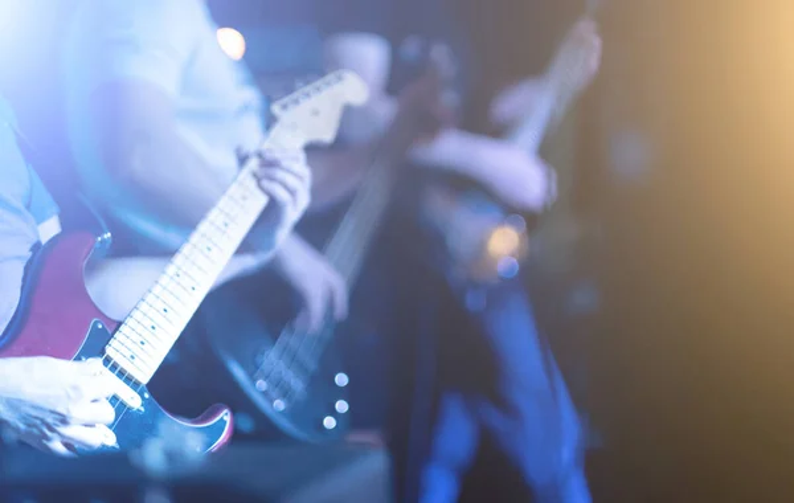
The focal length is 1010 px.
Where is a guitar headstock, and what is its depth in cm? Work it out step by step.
Location: (318, 107)
Edges: (273, 131), (363, 80)
Span in pixels = √((363 - 273)² + (131 - 80)²) = 103 px
Real span ≈ 17.0 cm
Depth = focal length · real span / span in pixels = 1010 · 17.0 / 103 = 166.7 cm
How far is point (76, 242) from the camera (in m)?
1.67
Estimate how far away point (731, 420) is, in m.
1.58
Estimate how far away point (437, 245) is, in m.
1.62
